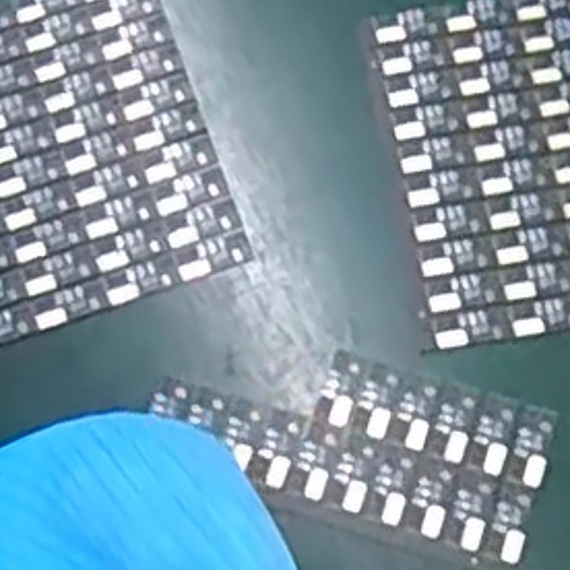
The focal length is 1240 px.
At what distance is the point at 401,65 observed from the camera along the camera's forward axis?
1.158 feet

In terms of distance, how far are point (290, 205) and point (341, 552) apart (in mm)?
95

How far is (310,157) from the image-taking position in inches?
13.51

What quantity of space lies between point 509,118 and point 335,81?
0.160 feet

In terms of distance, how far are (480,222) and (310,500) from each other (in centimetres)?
8.8

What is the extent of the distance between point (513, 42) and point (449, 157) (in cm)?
4.0

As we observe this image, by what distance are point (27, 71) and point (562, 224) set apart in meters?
0.155

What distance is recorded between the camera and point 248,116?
1.142 feet

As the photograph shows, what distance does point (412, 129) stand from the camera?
34.5 centimetres

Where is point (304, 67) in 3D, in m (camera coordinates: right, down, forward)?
(0.005, -0.060, 0.351)

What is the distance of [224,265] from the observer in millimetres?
334

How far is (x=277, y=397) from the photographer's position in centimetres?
31.9

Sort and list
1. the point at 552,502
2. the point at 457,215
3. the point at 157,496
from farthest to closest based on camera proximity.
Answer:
the point at 457,215, the point at 552,502, the point at 157,496

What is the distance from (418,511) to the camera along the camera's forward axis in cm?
30.6

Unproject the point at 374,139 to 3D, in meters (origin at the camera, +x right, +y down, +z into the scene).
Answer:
(0.025, -0.040, 0.343)

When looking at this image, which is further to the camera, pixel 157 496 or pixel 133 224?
pixel 133 224

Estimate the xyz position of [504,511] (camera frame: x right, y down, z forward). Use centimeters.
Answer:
(5.5, 5.6, 30.5)

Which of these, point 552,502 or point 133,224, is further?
point 133,224

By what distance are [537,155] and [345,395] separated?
85 millimetres

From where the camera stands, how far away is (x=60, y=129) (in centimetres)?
35.0

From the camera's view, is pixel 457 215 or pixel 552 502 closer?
pixel 552 502

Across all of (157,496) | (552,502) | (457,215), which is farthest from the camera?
(457,215)

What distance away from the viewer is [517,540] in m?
0.303
